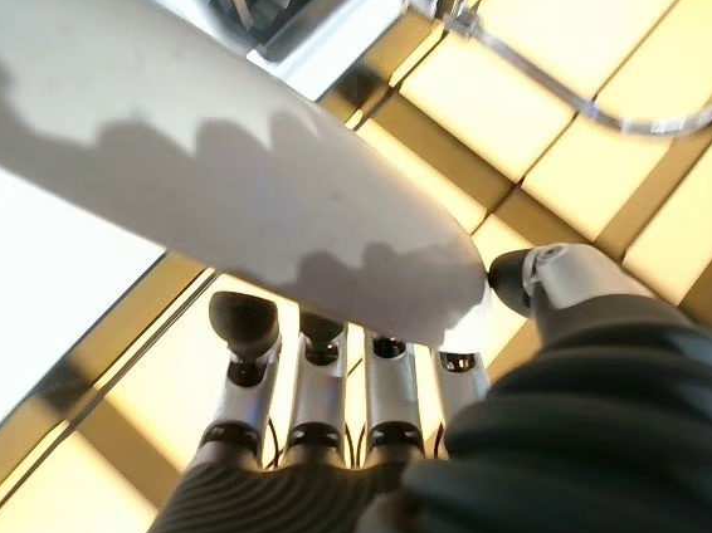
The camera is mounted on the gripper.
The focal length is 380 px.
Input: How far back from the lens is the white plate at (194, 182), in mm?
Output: 60mm
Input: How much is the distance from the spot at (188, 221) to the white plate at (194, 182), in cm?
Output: 0.6cm
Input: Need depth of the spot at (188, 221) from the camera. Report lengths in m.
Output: 0.062m
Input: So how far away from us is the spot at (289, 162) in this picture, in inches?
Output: 2.6in
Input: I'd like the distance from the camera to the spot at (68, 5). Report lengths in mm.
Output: 52mm
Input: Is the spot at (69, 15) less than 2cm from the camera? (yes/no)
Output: no
